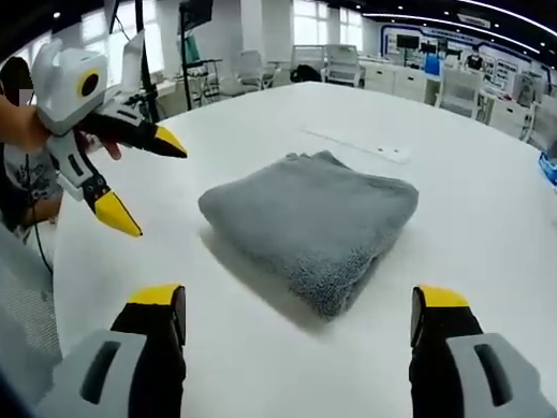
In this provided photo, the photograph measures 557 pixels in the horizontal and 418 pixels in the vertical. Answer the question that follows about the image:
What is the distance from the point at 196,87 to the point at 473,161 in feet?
8.019

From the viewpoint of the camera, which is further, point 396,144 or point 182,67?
point 182,67

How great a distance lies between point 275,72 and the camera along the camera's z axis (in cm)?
303.1

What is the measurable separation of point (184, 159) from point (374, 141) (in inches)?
16.00

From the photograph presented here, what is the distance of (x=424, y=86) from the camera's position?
1.808 m

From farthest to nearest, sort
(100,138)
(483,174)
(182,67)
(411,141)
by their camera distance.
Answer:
(182,67) > (411,141) > (483,174) > (100,138)

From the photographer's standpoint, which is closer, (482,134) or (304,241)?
(304,241)

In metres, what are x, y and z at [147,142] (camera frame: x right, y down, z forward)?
(-0.137, -0.066, 0.200)

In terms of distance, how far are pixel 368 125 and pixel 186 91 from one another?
5.855 feet

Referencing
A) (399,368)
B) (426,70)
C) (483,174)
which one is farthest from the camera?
(426,70)

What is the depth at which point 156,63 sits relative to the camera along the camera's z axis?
123.34 inches

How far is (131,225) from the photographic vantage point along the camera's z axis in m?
0.170

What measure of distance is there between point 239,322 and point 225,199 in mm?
131

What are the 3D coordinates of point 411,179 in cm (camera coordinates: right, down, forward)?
(21.8, -4.4, 32.6)

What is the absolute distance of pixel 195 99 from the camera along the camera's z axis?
6.958ft

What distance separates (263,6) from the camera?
115.70 inches

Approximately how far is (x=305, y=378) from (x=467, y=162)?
0.501m

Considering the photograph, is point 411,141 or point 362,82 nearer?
point 411,141

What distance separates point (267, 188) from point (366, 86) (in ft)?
9.018

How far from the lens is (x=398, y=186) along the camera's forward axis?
225 millimetres

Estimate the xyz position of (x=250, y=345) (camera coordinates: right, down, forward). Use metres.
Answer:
(-0.024, 0.114, 0.164)

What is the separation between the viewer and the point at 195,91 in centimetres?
206.3

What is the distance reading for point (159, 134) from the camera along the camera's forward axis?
204 mm
